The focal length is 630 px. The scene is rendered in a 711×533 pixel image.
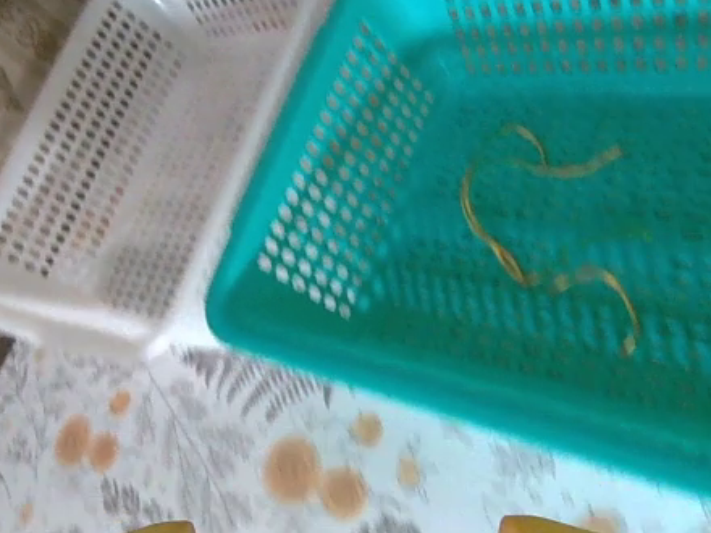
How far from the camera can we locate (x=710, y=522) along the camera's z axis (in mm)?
275

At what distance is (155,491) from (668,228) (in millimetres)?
367

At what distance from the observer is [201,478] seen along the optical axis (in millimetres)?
418

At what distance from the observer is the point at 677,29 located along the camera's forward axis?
343 millimetres

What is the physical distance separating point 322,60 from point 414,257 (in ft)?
0.430

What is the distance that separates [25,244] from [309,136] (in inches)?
11.37

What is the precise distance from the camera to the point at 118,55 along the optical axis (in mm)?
566

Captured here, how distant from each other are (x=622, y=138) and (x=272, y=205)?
8.08 inches

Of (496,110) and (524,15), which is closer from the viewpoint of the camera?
(524,15)

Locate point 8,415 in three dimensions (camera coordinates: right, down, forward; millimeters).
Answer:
(-311, 134, 546)

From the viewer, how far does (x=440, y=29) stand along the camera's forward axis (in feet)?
1.351

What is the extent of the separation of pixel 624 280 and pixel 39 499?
0.458 metres

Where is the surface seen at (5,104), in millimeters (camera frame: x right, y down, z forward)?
(-350, -162, 630)

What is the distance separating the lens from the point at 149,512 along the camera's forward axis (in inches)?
16.76

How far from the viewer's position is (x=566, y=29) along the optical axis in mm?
373

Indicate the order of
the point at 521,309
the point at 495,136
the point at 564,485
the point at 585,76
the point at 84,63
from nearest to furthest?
the point at 564,485
the point at 521,309
the point at 585,76
the point at 495,136
the point at 84,63

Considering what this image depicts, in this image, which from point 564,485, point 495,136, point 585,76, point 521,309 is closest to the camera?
point 564,485

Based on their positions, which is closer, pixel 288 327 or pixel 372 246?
pixel 288 327

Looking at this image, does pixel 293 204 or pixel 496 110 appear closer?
pixel 293 204

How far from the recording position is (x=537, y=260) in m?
0.364

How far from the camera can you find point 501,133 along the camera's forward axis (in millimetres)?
413

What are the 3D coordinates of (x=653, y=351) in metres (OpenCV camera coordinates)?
(0.148, 0.042, 0.314)

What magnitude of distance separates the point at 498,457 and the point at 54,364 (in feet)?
1.322
